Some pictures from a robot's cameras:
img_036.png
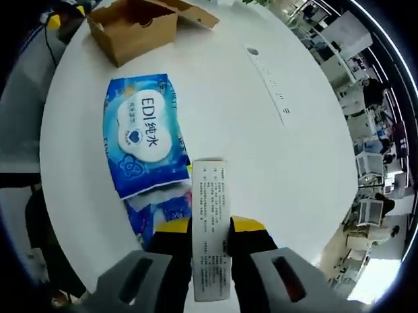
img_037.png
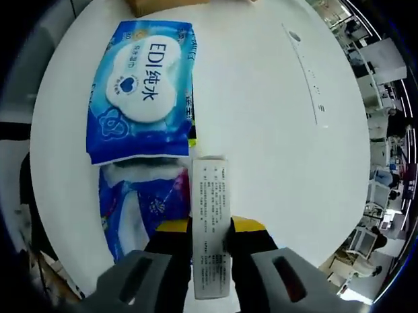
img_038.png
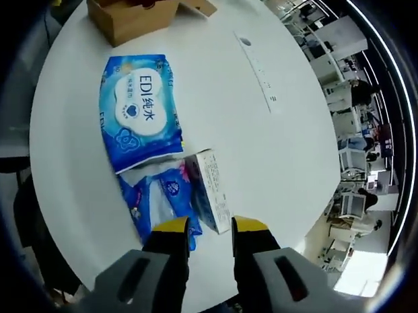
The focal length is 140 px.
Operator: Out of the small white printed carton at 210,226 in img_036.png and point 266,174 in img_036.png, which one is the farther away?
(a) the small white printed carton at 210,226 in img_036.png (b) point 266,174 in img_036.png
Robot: (b)
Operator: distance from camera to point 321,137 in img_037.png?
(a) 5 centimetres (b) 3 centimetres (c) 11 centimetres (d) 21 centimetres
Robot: (d)
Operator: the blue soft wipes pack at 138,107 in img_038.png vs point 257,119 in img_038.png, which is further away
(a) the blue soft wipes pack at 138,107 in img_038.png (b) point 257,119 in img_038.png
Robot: (b)
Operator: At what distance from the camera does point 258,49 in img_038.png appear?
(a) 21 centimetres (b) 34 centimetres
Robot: (b)
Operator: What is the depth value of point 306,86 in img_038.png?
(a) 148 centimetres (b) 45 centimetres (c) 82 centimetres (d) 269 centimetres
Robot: (b)
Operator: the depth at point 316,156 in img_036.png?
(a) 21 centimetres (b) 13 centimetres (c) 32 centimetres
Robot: (c)
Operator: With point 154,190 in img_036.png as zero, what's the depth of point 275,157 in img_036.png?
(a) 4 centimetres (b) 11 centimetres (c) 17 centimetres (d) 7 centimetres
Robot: (b)
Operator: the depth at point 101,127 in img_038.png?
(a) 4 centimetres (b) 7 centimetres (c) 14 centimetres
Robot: (c)
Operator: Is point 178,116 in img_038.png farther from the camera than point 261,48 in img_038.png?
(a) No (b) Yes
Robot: (a)
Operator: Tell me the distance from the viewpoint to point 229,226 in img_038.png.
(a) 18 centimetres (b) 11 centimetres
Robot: (a)
